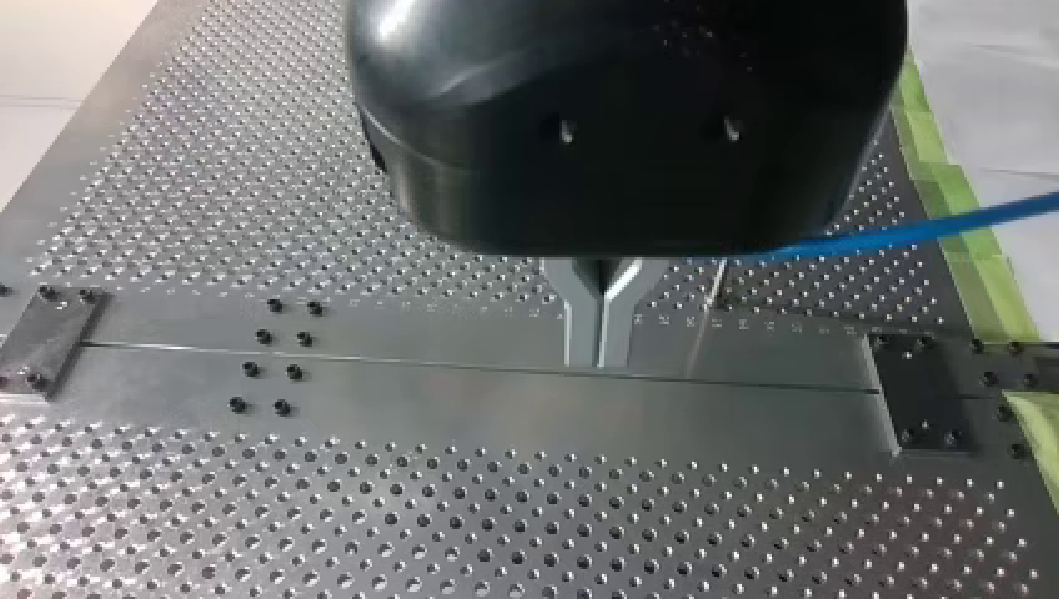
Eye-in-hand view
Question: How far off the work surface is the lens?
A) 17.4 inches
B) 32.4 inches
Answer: A)

